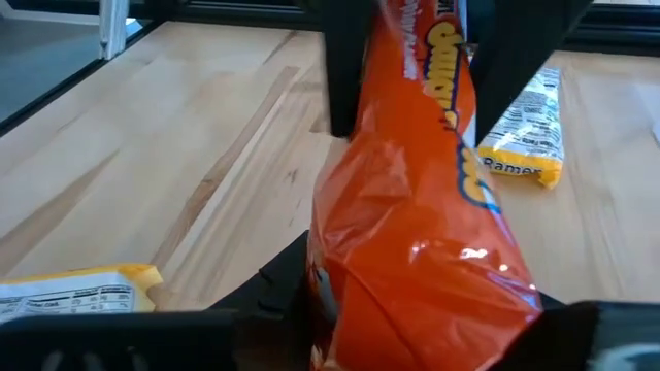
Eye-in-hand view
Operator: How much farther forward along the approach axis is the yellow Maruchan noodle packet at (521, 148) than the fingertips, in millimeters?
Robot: 121
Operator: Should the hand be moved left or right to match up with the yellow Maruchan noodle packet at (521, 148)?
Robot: right
